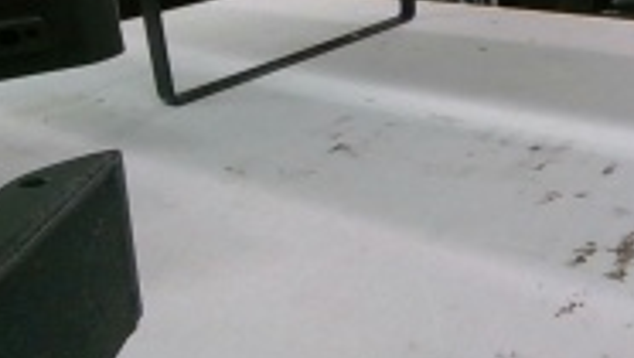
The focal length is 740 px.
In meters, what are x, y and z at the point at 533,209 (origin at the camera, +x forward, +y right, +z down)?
(0.233, 0.070, 0.010)

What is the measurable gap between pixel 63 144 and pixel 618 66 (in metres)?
0.27

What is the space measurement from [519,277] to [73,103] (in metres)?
0.26

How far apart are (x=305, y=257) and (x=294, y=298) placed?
0.02m

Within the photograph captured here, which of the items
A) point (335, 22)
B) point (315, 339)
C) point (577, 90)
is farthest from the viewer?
point (335, 22)

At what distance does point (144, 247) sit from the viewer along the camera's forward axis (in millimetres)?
241

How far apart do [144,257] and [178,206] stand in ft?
0.11

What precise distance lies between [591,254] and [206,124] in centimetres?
19.0

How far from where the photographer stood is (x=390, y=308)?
0.19 meters

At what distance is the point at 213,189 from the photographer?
274 millimetres

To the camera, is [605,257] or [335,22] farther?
[335,22]

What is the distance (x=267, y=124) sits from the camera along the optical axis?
332mm

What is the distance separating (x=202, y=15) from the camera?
1.841 ft

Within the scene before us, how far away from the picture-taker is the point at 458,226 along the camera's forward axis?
0.753 feet

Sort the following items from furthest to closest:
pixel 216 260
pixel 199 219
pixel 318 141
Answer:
1. pixel 318 141
2. pixel 199 219
3. pixel 216 260

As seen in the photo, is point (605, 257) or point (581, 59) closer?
point (605, 257)

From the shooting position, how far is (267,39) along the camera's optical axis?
0.48m

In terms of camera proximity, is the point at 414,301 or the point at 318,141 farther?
the point at 318,141

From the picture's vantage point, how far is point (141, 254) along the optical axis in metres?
0.24

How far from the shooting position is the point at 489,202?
0.792 feet

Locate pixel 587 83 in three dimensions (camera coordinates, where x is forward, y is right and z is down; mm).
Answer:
(343, 132, -46)

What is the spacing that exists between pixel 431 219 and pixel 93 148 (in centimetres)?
15.9

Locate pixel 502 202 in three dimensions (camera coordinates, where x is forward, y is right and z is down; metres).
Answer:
(0.240, 0.062, 0.008)
